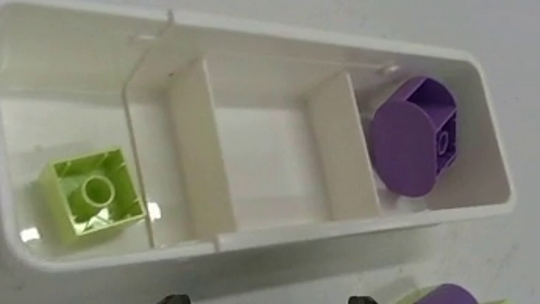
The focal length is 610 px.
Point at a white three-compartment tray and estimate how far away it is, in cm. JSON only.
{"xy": [233, 116], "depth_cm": 31.7}
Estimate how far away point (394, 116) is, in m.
0.338
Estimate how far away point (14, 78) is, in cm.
24.6
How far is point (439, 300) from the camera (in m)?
0.342
